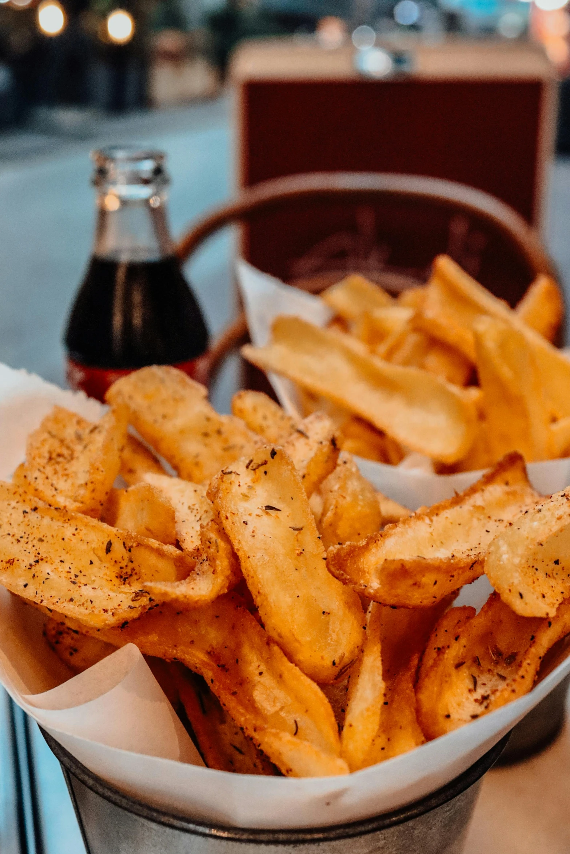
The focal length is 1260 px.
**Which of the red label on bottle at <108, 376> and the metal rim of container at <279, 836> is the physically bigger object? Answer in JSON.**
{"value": "metal rim of container"}

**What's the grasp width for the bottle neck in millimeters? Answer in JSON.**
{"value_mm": 30}

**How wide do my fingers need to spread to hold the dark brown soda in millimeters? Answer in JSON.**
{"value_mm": 54}

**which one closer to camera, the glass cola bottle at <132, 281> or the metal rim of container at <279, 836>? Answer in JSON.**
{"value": "metal rim of container"}

